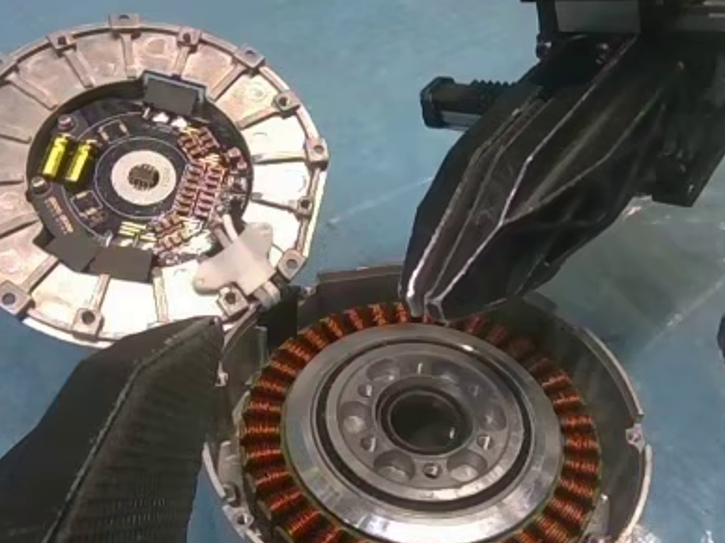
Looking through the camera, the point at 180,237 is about 18.3 cm away.
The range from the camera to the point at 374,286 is 18.5 cm.
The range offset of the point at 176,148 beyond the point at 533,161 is 6.2 cm.
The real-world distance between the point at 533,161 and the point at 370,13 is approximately 29.2 cm.
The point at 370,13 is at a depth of 39.7 cm.
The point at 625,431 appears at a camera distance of 15.3 cm.
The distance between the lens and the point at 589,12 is 15.2 cm.
